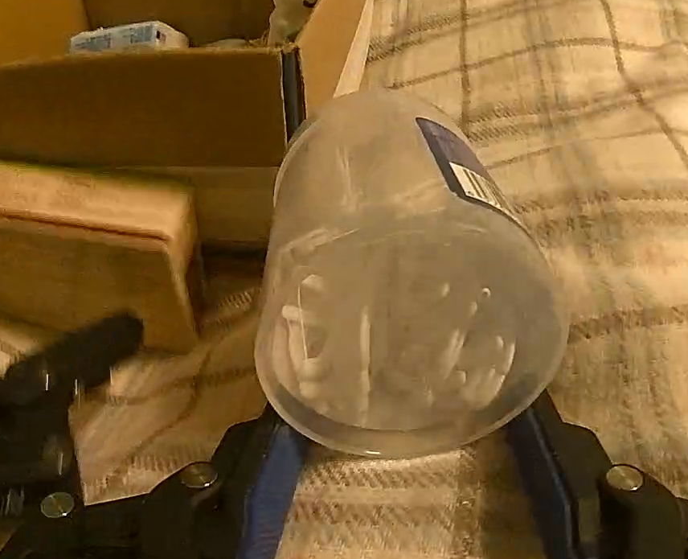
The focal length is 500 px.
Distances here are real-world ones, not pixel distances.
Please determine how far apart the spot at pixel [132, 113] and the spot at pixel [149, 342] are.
8.9 centimetres
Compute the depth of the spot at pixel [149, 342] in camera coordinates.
18.8 centimetres
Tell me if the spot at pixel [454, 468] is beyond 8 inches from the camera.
nope
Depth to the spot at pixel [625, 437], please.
8.7 centimetres
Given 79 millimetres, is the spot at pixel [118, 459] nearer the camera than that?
nope
